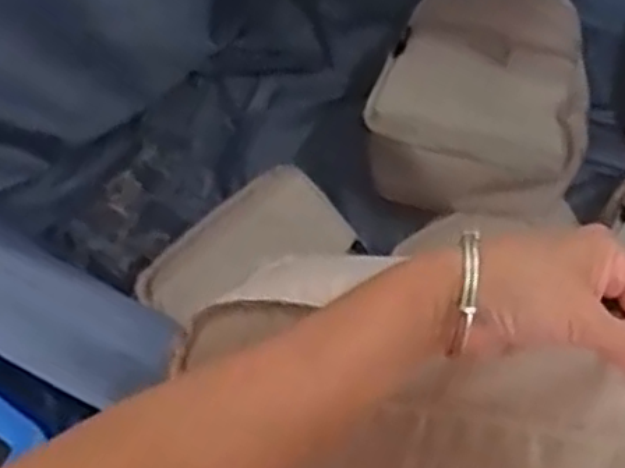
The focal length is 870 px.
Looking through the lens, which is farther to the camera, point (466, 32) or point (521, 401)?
point (466, 32)

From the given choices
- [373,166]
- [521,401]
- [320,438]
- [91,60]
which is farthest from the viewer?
[373,166]

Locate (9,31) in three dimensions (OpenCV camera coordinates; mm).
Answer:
(-323, -219, 1005)

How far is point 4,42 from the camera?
1.01 meters

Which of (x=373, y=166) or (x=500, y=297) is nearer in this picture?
(x=500, y=297)

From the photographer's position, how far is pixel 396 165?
125.4cm

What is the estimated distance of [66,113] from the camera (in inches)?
44.89

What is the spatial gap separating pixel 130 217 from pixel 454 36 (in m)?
0.56

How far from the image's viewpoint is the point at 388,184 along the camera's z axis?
4.250ft

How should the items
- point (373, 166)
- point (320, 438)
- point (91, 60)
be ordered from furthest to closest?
point (373, 166) > point (91, 60) > point (320, 438)

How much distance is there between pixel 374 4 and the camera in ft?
4.82

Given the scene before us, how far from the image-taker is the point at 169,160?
1.39m

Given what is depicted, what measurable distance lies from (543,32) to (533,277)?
0.95m

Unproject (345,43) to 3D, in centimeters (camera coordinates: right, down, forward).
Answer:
(5.5, -30.7, 141.4)

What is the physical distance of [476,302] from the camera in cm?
38.9

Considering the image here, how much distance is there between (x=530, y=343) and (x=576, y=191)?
968mm

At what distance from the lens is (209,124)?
140.8cm

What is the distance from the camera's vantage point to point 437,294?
0.39m

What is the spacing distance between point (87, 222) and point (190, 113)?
0.23m

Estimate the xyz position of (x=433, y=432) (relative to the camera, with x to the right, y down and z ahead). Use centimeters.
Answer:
(6.6, 10.9, 46.8)

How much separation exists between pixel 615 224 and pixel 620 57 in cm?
31.7

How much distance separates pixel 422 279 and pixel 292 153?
96.7 centimetres
